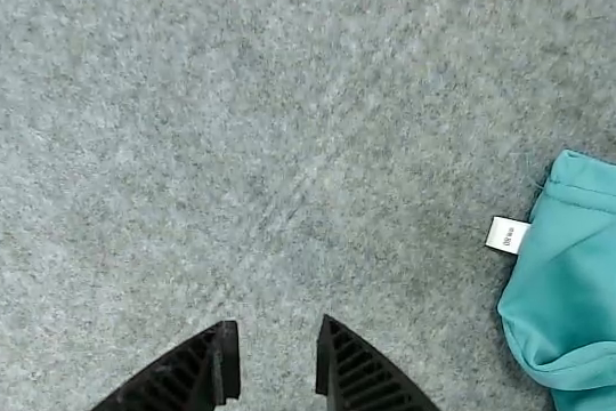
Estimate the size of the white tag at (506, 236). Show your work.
Actual span ≈ 1.4 cm
Opposite edges: (502, 250), (511, 220)
Apparent span = sqrt((511 - 502)^2 + (250 - 220)^2) = 31 px
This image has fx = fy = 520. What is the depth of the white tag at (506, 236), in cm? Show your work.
Depth = focal length * actual span / apparent span = 520 * 1.4 / 31 = 23.5 cm
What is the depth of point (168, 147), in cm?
22.8
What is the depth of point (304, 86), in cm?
22.0
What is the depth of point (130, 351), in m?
0.25
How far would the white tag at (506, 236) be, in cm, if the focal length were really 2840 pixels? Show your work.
Depth = focal length * actual span / apparent span = 2840 * 1.4 / 31 = 128.3 cm
